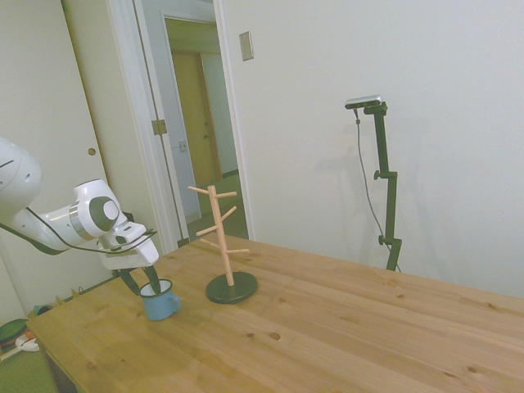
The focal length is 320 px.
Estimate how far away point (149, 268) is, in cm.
86.4
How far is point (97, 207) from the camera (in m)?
0.729
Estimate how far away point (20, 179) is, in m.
0.523
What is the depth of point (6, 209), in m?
0.553
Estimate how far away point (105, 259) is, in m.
0.909
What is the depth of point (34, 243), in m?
0.706
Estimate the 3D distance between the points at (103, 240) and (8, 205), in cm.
30.1
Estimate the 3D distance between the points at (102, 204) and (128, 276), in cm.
27.6
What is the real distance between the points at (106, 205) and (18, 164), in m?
0.245
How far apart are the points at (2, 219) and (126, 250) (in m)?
0.304
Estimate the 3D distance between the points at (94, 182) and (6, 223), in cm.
21.7
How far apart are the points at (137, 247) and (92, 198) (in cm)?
16.3
